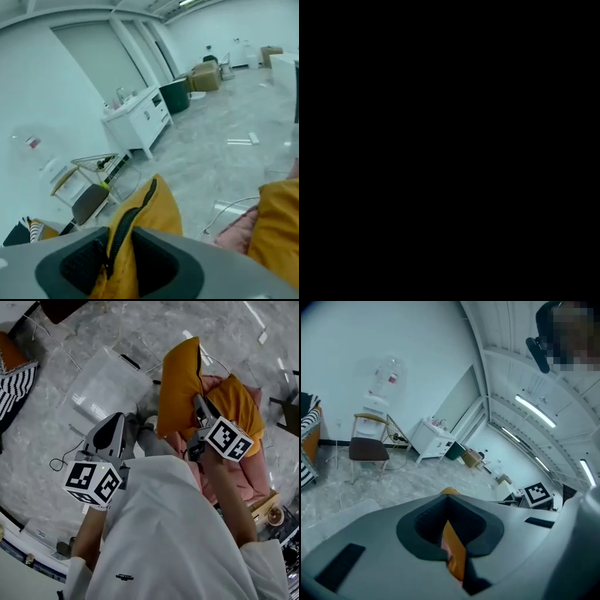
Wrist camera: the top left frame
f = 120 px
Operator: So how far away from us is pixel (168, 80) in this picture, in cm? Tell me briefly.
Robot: Looking through the camera, pixel (168, 80) is about 367.4 cm away.
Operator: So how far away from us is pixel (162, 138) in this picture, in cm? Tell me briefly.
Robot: Pixel (162, 138) sits 215.7 cm from the camera.
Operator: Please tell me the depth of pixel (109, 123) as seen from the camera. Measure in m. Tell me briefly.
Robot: In camera coordinates, pixel (109, 123) has a depth of 1.688 m.
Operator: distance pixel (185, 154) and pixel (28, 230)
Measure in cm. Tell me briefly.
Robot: As the crow flies, pixel (185, 154) to pixel (28, 230) is 214.9 cm.
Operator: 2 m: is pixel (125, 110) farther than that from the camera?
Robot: no
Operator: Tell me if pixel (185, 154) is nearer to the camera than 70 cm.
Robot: no
